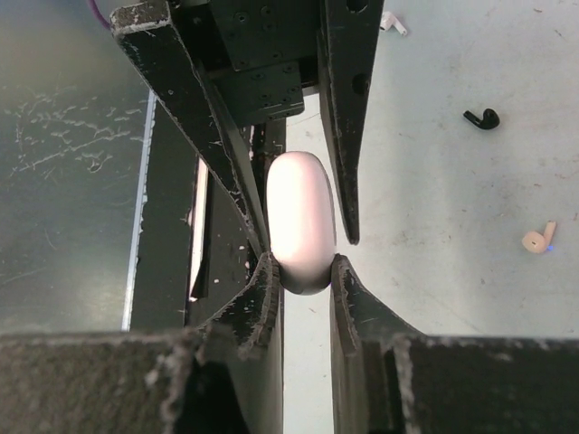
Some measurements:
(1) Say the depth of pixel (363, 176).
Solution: approx. 35.7 cm
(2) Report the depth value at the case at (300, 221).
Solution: approx. 13.1 cm
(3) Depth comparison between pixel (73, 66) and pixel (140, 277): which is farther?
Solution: pixel (73, 66)
